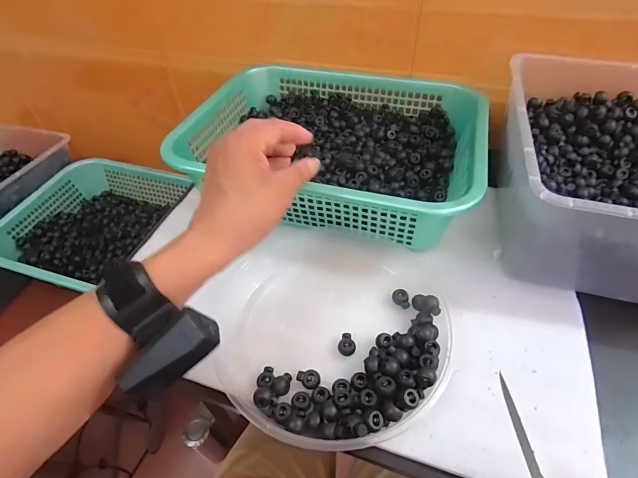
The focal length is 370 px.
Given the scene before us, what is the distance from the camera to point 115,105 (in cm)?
110.3

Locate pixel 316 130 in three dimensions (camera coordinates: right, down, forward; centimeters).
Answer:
(-0.4, -17.1, 58.7)

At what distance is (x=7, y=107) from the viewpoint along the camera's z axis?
3.239 feet

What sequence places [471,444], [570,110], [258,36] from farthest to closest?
[258,36] > [570,110] > [471,444]

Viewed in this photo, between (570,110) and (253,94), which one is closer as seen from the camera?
(570,110)

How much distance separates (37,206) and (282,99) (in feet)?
1.783

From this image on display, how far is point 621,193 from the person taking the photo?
0.451m

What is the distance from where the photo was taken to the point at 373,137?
56.5 centimetres

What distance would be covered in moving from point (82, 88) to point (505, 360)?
1.239m

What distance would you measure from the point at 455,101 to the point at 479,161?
0.182 meters

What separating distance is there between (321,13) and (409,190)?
0.297 m

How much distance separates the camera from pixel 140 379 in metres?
0.249

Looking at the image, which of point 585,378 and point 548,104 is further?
point 548,104

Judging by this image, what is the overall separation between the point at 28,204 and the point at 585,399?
3.052ft

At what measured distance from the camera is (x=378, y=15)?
525 millimetres

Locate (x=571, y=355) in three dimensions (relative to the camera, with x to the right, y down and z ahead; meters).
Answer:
(0.243, 0.112, 0.358)

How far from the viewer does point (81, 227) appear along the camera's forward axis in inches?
29.64

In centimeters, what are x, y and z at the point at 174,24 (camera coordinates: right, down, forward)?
(-25.5, -37.8, 65.4)

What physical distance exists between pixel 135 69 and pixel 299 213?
0.972 meters

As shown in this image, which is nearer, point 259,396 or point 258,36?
point 259,396

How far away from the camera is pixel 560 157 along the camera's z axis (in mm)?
473

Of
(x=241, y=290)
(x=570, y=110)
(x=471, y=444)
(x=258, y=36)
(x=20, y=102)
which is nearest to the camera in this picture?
(x=471, y=444)

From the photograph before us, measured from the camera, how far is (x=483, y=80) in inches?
24.01
